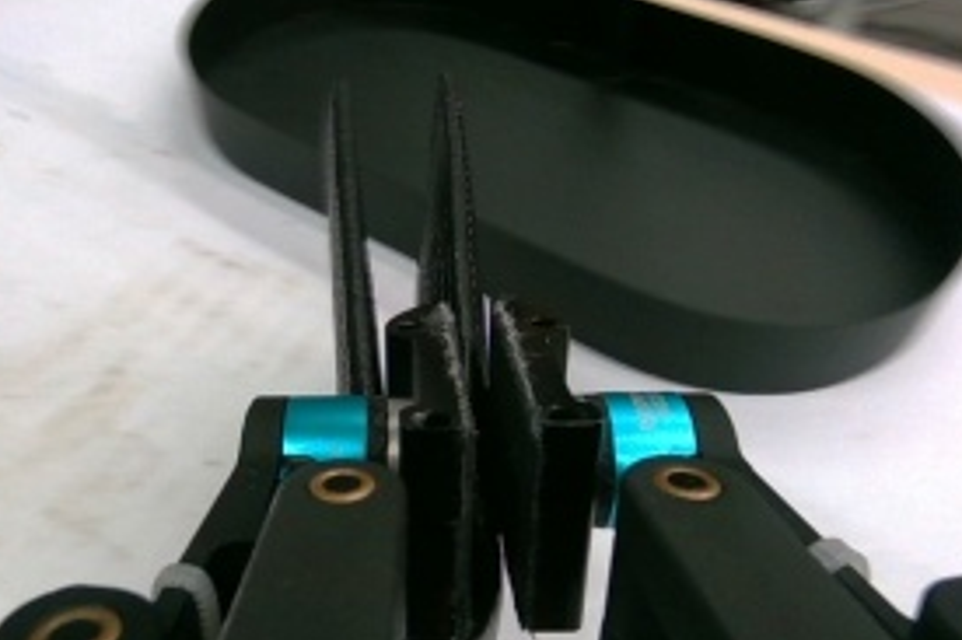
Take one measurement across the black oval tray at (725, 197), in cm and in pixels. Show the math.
Physical size: about 28.7 cm
Opposite edges: (189, 33), (939, 283)
Size in pixels = sqrt((939 - 189)^2 + (283 - 33)^2) = 791 px
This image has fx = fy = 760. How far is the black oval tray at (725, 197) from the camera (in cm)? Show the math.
Depth = focal length * physical size / size in pixels = 760 * 28.7 / 791 = 27.6 cm
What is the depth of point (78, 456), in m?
0.210
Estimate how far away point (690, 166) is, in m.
0.287
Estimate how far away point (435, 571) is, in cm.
9.1
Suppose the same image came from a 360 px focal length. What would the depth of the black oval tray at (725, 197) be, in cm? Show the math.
Depth = focal length * physical size / size in pixels = 360 * 28.7 / 791 = 13.1 cm
